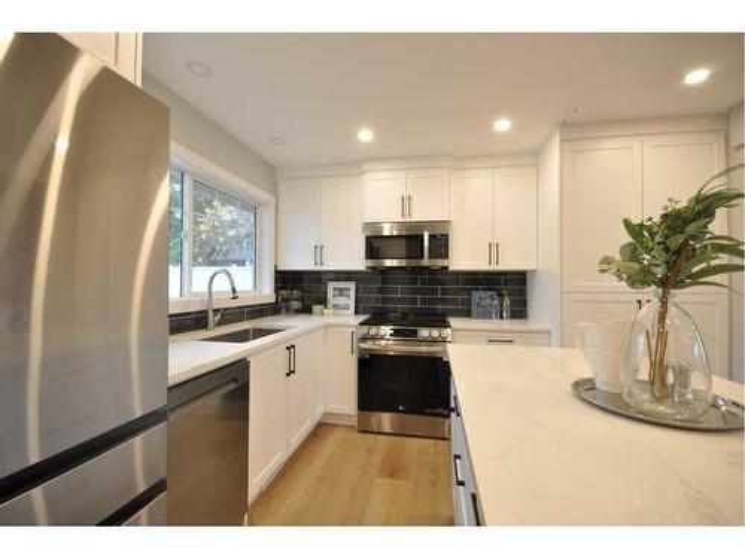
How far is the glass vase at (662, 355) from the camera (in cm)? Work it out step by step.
Edge pixels: (670, 293), (670, 419)
Real size ≈ 32.8 cm
Apparent size = 419 − 293 = 126 px
Focal length ≈ 310 px
Depth = focal length × real size ÷ apparent size = 310 × 32.8 ÷ 126 = 80.7 cm
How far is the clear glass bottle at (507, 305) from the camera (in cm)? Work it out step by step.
Edge pixels: (506, 291), (506, 320)
Real size ≈ 27.9 cm
Apparent size = 320 − 291 = 29 px
Depth = focal length × real size ÷ apparent size = 310 × 27.9 ÷ 29 = 298.2 cm
